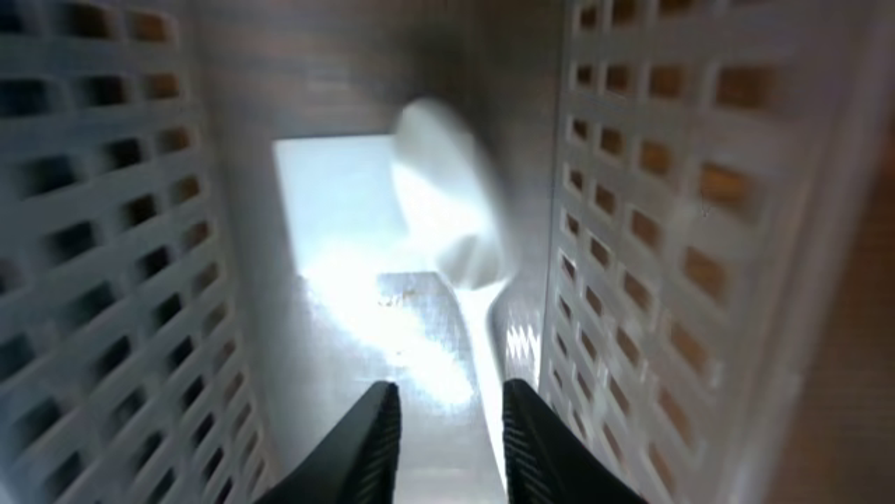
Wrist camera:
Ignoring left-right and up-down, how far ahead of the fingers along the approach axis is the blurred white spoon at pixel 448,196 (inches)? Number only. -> 2.7
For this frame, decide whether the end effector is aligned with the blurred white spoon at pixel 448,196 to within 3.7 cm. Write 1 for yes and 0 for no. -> 1
